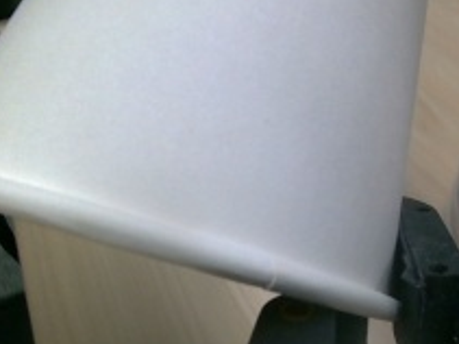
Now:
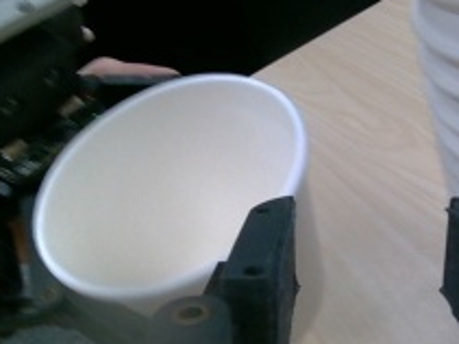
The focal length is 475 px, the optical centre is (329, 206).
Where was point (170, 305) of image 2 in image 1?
on the gripper
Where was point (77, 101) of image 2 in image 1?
out of view
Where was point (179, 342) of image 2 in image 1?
on the gripper
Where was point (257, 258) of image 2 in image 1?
on the gripper
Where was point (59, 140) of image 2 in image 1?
out of view
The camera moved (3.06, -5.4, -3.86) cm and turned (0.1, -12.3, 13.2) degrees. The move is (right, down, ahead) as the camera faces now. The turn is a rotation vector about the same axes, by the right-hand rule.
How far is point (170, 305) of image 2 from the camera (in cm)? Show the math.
Same point in image 1: it moves with the camera, so can't triangulate
Depth ≈ 7.2 cm
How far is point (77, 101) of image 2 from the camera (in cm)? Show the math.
Same point in image 1: out of view, so can't triangulate
Depth ≈ 18.9 cm
